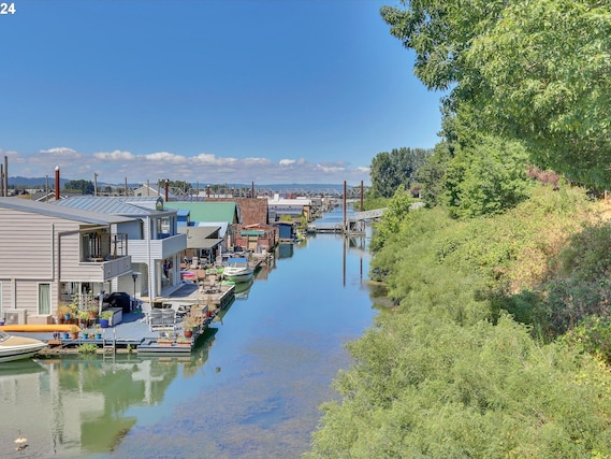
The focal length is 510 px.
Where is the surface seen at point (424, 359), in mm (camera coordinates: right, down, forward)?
(2050, 2234, 8817)

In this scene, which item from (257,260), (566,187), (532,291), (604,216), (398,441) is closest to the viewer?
(398,441)

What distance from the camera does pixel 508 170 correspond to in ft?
86.6

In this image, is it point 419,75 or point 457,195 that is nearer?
point 419,75

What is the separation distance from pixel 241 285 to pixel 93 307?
16039mm

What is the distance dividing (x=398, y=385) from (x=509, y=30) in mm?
5993

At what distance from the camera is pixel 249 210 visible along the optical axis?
6526 cm

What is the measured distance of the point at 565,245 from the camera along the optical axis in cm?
1623

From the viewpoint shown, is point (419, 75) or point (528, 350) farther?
point (419, 75)

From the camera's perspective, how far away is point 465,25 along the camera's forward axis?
9792 mm

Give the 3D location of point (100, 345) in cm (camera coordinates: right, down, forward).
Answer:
(-786, 445, 1978)

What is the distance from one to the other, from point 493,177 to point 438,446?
74.3 ft

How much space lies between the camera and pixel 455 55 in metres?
11.1

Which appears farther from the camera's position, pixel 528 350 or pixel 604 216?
pixel 604 216

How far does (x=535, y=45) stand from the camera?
7.66 metres

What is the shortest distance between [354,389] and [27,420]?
9.84 m

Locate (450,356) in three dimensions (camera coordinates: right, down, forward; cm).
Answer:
(244, 213, 863)

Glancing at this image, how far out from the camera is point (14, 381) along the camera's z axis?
17139 millimetres

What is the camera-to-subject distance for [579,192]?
22108 mm

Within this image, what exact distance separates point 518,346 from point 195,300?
68.1 ft

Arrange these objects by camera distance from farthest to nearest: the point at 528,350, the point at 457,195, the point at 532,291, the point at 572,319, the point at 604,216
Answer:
1. the point at 457,195
2. the point at 604,216
3. the point at 532,291
4. the point at 572,319
5. the point at 528,350

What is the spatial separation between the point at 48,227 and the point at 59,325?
414 cm

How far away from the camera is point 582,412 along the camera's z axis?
6.04m
